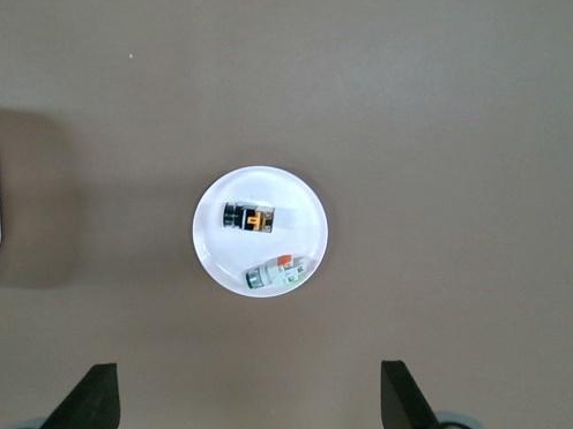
- depth of the small round white plate at [302, 205]
- 0.612 m
- The spot at [444, 83] and the small round white plate at [302, 205]: distance?
- 0.245 m
- Depth to the tiny orange-capped switch at [251, 217], please.
- 0.589 m
- What is the depth value of the spot at [198, 112]?
- 0.596 m
- Tell me the distance between the spot at [531, 258] and the tiny orange-capped switch at [251, 217].
- 0.395 m
- Can you tell how far the spot at [550, 390] is from the camera?
- 0.666 m
- Is the spot at [14, 310] less than 1.2 m away from where the picture was taken? Answer yes or no.
- yes
